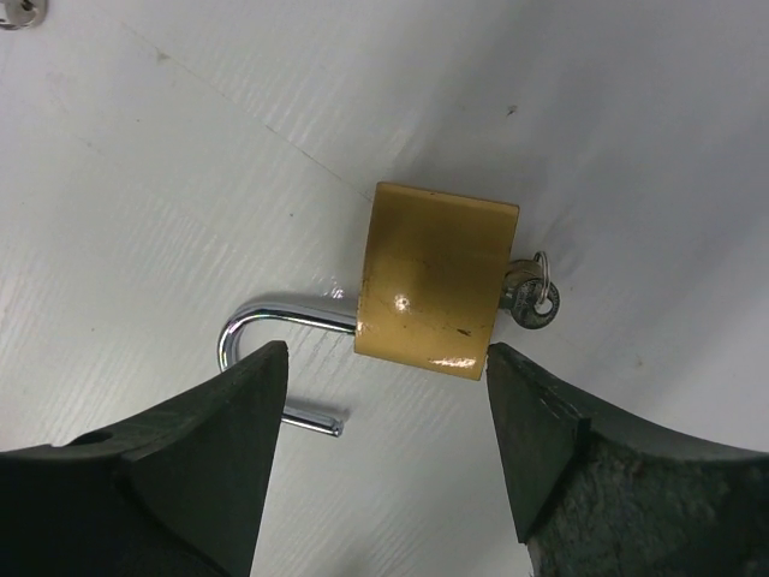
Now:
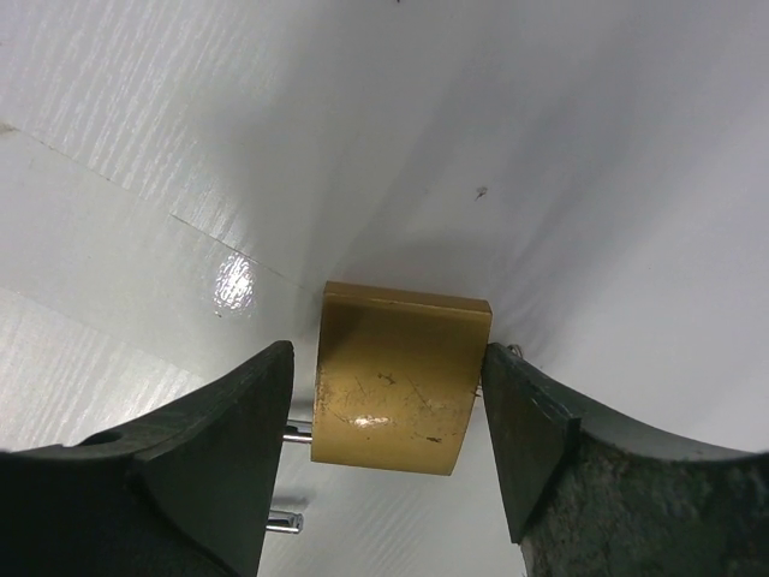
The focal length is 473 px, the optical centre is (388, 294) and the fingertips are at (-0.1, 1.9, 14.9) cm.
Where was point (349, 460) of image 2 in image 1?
[387, 354]
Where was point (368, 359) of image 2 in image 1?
[408, 244]
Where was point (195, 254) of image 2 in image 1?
[277, 159]
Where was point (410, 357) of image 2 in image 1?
[445, 245]
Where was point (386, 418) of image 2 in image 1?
[421, 305]
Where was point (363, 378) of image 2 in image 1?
[403, 263]
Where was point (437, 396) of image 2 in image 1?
[468, 287]
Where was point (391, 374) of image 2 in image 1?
[427, 259]
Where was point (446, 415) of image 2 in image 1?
[476, 306]
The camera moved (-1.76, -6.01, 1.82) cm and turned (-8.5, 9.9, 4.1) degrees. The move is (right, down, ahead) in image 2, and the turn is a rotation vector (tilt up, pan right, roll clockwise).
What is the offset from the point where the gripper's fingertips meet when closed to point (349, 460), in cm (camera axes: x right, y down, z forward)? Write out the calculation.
Match in image 1: (387, 354)
Lens distortion: small
Without the rotation = (387, 354) rotated by (8.5, -9.9, -4.1) degrees = (307, 287)
Parallax in y = 287 - 460 = -173 px
Pixels from centre = 287 - 294 = -7 px
Depth = (focal length * move down - pixels from centre * move ahead) / parallax = (473 * (-6.01) - (-7) * 1.82) / (-173) = (-2842.73 - (-12.74)) / (-173) = -2829.99 / (-173) = 16.4 cm
Right of the camera = (x - centre x) * depth / focal length = (349 - 388) * 16.4 / 473 = -1.4 cm
Down from the camera = (y - centre y) * depth / focal length = (460 - 294) * 16.4 / 473 = 5.8 cm
From the fingertips = (right, down, depth) - fingertips = (-1.4, 5.8, 16.4) - (-0.1, 1.9, 14.9) = (-1.3, 3.9, 1.5) cm
Would the fingertips close on that exact spot? no
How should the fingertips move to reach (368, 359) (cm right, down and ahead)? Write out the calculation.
Match in image 1: (408, 244)
Lens distortion: small
Without the rotation = (408, 244) rotated by (8.5, -9.9, -4.1) degrees = (319, 172)
Parallax in y = 172 - 359 = -187 px
Pixels from centre = 172 - 294 = -122 px
Depth = (focal length * move down - pixels from centre * move ahead) / parallax = (473 * (-6.01) - (-122) * 1.82) / (-187) = (-2842.73 - (-222.04)) / (-187) = -2620.69 / (-187) = 14.0 cm
Right of the camera = (x - centre x) * depth / focal length = (368 - 388) * 14.0 / 473 = -0.6 cm
Down from the camera = (y - centre y) * depth / focal length = (359 - 294) * 14.0 / 473 = 1.9 cm
From the fingertips = (right, down, depth) - fingertips = (-0.6, 1.9, 14.0) - (-0.1, 1.9, 14.9) = (-0.5, 0.0, -0.9) cm
Would the fingertips close on that exact spot? yes
